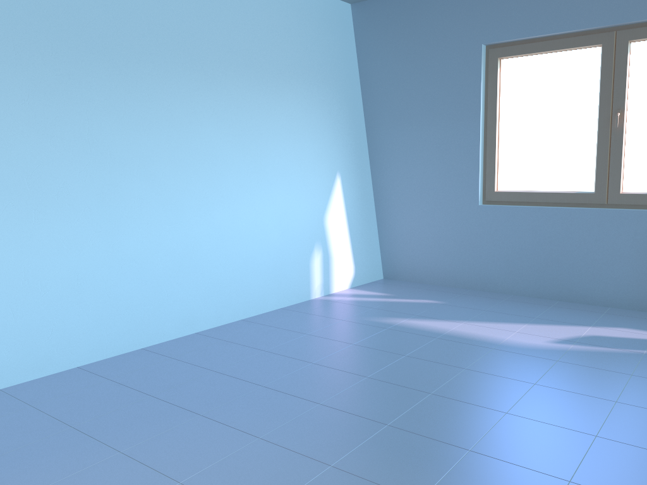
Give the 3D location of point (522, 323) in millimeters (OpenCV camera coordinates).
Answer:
(1317, 536, 3701)

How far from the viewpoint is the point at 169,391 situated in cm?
269

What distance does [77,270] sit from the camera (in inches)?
118

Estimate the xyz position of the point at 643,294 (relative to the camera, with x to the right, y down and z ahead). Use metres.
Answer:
(2.24, 0.36, 3.92)

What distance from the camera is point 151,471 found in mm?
1985

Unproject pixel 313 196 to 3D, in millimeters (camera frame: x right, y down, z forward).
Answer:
(-78, -372, 4488)

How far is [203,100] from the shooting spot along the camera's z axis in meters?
3.65

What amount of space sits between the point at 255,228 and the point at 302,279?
0.65 m

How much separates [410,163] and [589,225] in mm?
1546

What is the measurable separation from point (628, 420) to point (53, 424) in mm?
2394

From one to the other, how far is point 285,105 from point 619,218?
2559 mm

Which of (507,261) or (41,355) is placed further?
(507,261)

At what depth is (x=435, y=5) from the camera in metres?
4.59

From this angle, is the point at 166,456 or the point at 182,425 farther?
the point at 182,425

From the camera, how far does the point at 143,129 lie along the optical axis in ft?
10.8

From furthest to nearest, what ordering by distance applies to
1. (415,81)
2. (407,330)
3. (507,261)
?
(415,81) → (507,261) → (407,330)

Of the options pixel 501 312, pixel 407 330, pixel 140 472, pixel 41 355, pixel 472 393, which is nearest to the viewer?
pixel 140 472

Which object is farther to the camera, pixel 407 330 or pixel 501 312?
pixel 501 312

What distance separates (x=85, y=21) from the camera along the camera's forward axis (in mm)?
3037

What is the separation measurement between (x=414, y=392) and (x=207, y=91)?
233 centimetres

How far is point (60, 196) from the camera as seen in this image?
290cm

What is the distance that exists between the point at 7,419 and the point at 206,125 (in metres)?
2.06

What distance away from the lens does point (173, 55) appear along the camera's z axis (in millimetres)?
3485
